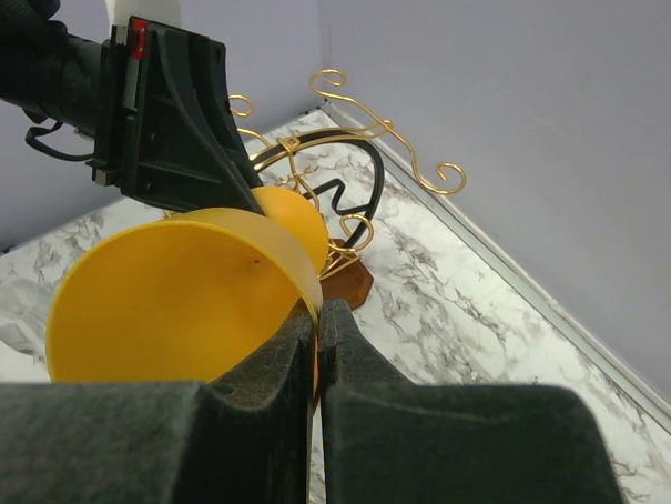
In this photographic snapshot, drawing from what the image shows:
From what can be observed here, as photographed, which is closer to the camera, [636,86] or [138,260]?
[138,260]

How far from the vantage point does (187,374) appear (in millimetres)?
175

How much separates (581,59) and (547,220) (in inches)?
8.62

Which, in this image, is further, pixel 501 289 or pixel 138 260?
pixel 501 289

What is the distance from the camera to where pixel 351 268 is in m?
0.671

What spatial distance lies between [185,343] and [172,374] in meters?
0.013

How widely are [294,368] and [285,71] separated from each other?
0.858 metres

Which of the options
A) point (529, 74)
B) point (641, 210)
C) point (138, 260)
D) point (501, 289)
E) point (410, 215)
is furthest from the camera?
point (410, 215)

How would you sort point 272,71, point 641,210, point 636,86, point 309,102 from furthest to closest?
point 309,102, point 272,71, point 641,210, point 636,86

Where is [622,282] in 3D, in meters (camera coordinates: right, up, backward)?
(0.362, -0.038, -0.539)

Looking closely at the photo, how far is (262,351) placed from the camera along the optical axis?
97 mm

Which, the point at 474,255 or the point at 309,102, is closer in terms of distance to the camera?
the point at 474,255

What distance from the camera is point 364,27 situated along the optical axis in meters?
0.730

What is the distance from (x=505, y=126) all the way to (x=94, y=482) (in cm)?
63.1

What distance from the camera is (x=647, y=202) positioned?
1.522 feet

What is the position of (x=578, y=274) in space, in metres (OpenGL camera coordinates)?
(0.335, -0.031, -0.594)

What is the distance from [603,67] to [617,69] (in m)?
0.014

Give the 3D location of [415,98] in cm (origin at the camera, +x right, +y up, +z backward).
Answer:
(13.1, 25.1, -71.0)

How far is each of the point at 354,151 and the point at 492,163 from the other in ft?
0.945

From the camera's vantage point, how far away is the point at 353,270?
66.8 centimetres

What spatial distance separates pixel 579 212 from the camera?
21.51 inches

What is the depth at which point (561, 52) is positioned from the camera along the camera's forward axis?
465mm

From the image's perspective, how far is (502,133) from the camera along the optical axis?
1.940 ft
